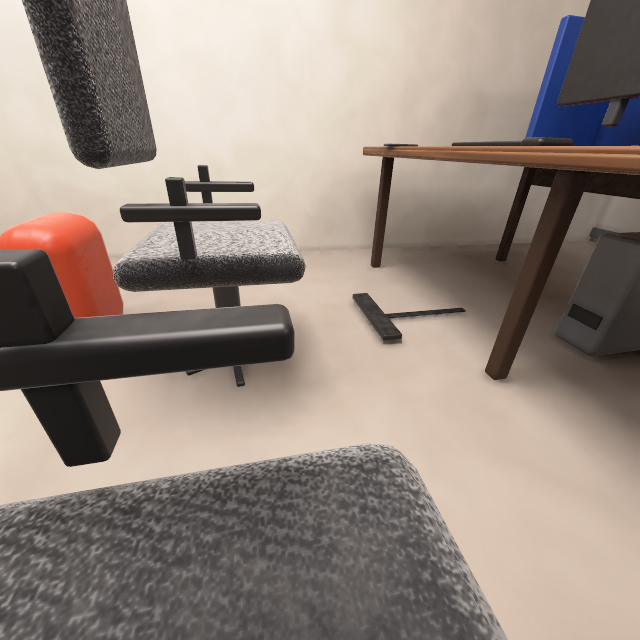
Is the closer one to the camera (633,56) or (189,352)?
(189,352)

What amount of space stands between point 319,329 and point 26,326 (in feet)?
4.113

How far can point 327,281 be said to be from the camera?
1959 mm

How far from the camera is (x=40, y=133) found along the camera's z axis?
1.834 meters

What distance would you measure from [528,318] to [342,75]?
1961 mm

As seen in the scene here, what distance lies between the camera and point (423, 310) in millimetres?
1637

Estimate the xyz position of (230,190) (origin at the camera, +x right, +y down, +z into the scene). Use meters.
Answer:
(-0.340, -0.492, 1.163)

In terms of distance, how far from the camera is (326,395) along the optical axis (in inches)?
41.39

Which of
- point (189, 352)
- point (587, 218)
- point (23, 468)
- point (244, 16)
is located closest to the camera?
point (189, 352)

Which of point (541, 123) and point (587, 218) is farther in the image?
point (587, 218)

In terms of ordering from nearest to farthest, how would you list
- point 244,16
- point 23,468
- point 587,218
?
point 23,468, point 244,16, point 587,218

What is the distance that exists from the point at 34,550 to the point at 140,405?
867 mm

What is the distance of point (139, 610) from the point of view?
19.0cm

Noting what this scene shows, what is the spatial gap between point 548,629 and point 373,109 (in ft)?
8.461

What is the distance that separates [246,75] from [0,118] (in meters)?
1.437

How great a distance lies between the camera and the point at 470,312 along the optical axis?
5.351 ft

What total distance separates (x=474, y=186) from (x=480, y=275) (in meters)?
0.940

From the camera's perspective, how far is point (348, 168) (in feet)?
7.527

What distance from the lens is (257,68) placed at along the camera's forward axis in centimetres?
190.3

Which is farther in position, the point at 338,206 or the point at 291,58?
the point at 338,206

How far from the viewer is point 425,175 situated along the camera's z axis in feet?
8.009

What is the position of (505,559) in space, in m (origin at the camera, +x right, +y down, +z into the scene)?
(0.387, 0.500, 0.640)

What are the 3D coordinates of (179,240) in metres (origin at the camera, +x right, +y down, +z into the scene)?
(-0.327, -0.185, 0.713)
